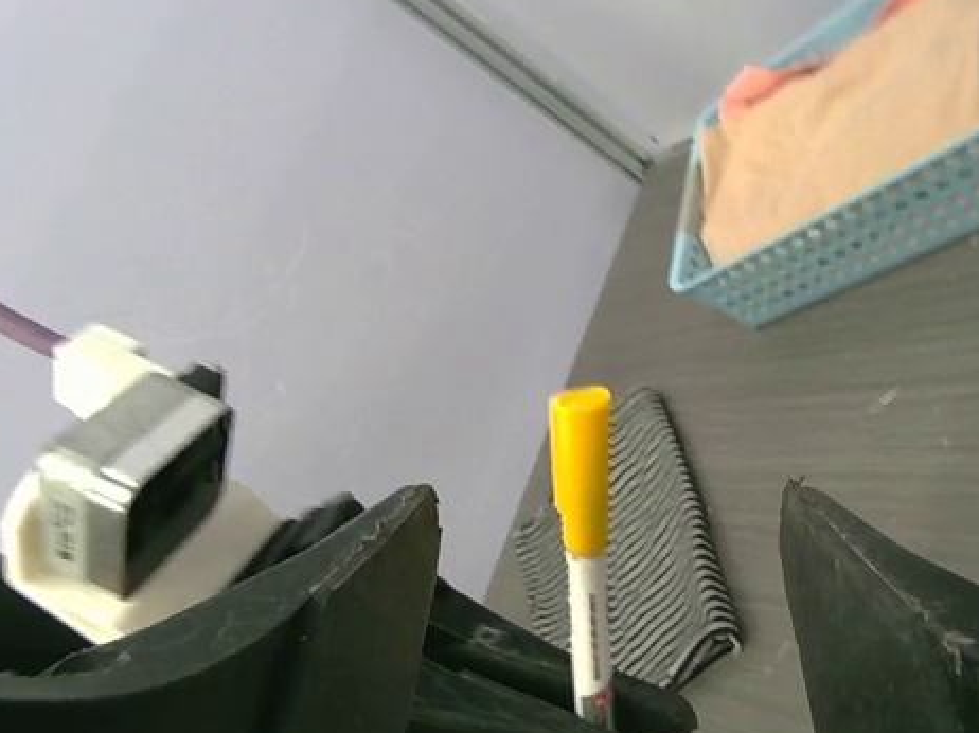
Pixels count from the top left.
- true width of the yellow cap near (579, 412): 12 mm
